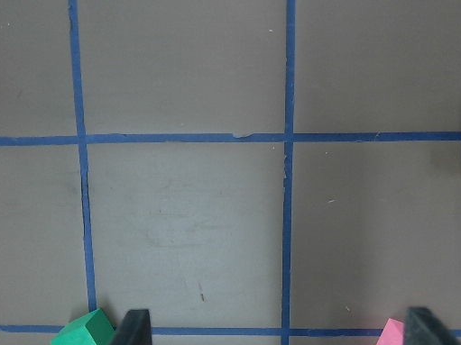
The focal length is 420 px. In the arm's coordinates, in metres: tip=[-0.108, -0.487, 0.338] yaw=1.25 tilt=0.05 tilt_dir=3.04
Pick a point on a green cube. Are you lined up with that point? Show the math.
Green cube: at (83, 340)
Going straight down, the gripper lands at: (266, 203)
Gap right in the image ≈ -0.210 m
Gap up in the image ≈ -0.147 m
Image right, in the arm's axes = (cos(yaw), sin(yaw)) = (cos(1.25), sin(1.25)) = (0.315, 0.949)
Image up, in the arm's axes = (-sin(yaw), cos(yaw)) = (-0.949, 0.315)
Move = gap right × image right + gap up × image up = -0.210 × (0.315, 0.949) + (-0.147) × (-0.949, 0.315) = (0.073, -0.246) m
Goal = tip + move = (-0.108, -0.487) + (0.073, -0.246) = (-0.035, -0.733) m
Length of the move = √(0.073² + (-0.246)²) = 0.257 m
Lined up (within 0.02 m)? 0.257 ≥ 0.02, so no
